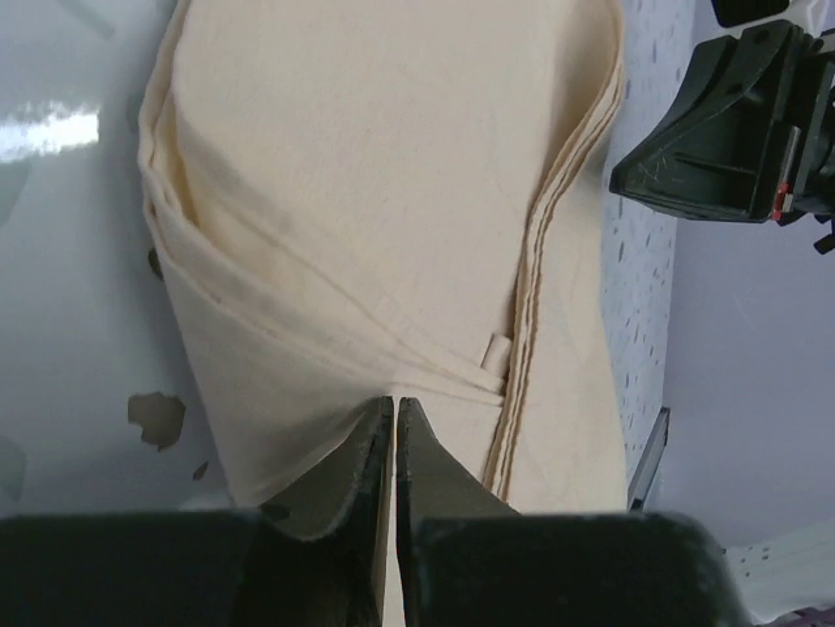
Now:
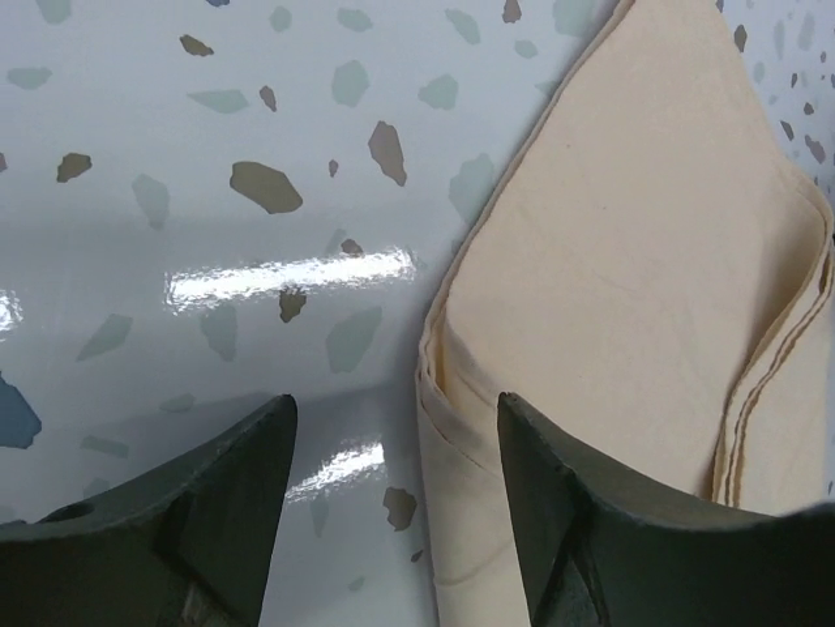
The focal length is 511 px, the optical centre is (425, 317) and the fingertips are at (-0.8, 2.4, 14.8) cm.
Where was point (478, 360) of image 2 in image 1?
[245, 174]
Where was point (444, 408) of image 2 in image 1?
[205, 254]
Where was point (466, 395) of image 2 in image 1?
[235, 229]
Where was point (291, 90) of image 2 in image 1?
out of view
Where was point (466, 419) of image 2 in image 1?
[243, 267]
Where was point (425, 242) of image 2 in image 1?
out of view
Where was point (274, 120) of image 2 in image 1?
out of view
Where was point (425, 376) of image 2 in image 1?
[164, 209]
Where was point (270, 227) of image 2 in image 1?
out of view
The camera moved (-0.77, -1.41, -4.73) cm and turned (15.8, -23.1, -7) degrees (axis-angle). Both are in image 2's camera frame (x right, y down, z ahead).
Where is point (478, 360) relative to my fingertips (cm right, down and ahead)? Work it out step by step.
Match in image 1: (245, 174)
Lens distortion: small
Without the rotation = (245, 174) rotated by (-15.8, 23.1, 7) degrees = (470, 316)
Disparity in y = 316 - 360 = -44 px
Pixels from centre = 316 - 317 = -1 px
Depth = (focal length * move down - pixels from centre * move ahead) / disparity = (511 * (-1.41) - (-1) * (-4.73)) / (-44) = (-720.51 - 4.73) / (-44) = -725.24 / (-44) = 16.5 cm
Right of the camera = (x - centre x) * depth / focal length = (478 - 425) * 16.5 / 511 = 1.7 cm
Down from the camera = (y - centre y) * depth / focal length = (360 - 317) * 16.5 / 511 = 1.4 cm
Offset = (right, down, depth) - fingertips = (1.7, 1.4, 16.5) - (-0.8, 2.4, 14.8) = (2.5, -1.0, 1.7) cm
Is that point where the fingertips would close? no
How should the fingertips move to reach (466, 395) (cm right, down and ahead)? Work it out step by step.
Match in image 1: (235, 229)
Lens distortion: small
Without the rotation = (235, 229) rotated by (-15.8, 23.1, 7) degrees = (453, 365)
Disparity in y = 365 - 395 = -30 px
Pixels from centre = 365 - 317 = 48 px
Depth = (focal length * move down - pixels from centre * move ahead) / disparity = (511 * (-1.41) - 48 * (-4.73)) / (-30) = (-720.51 - (-227.04)) / (-30) = -493.47 / (-30) = 16.4 cm
Right of the camera = (x - centre x) * depth / focal length = (466 - 425) * 16.4 / 511 = 1.3 cm
Down from the camera = (y - centre y) * depth / focal length = (395 - 317) * 16.4 / 511 = 2.5 cm
Offset = (right, down, depth) - fingertips = (1.3, 2.5, 16.4) - (-0.8, 2.4, 14.8) = (2.1, 0.1, 1.6) cm
Is that point where the fingertips would close? maybe
